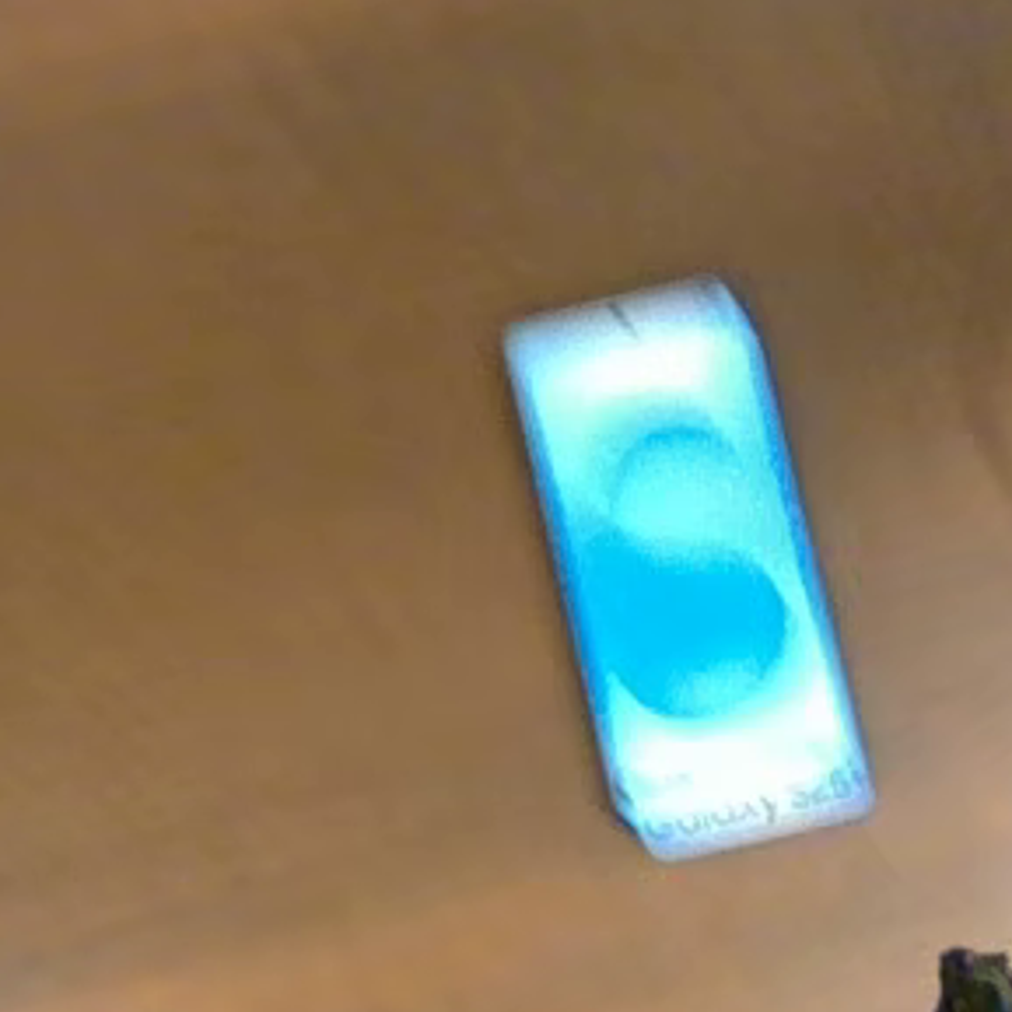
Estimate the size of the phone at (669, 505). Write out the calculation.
Real span: about 17.3 cm
Edges: (618, 299), (753, 839)
Apparent span = sqrt((753 - 618)^2 + (839 - 299)^2) = 557 px
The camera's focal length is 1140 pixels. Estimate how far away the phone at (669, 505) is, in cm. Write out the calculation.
Distance from the camera = focal length * real span / apparent span = 1140 * 17.3 / 557 = 35.4 cm
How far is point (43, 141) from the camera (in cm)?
35.8
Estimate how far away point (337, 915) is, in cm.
35.0
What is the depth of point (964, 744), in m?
0.354
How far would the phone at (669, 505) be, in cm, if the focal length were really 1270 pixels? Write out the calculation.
Distance from the camera = focal length * real span / apparent span = 1270 * 17.3 / 557 = 39.4 cm
